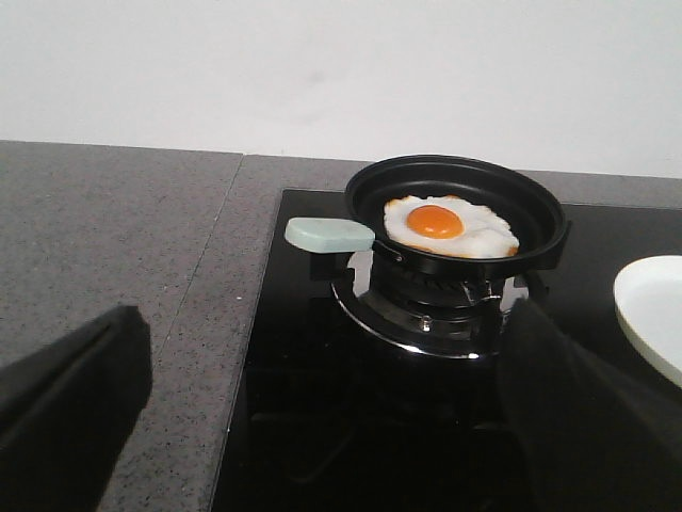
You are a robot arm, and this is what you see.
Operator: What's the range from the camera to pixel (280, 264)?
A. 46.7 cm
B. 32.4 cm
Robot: A. 46.7 cm
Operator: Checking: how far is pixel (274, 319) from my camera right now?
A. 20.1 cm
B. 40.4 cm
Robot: B. 40.4 cm
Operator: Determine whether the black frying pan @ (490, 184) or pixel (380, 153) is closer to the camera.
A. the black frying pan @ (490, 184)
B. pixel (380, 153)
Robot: A. the black frying pan @ (490, 184)
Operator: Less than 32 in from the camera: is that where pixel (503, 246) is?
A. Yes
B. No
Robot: A. Yes
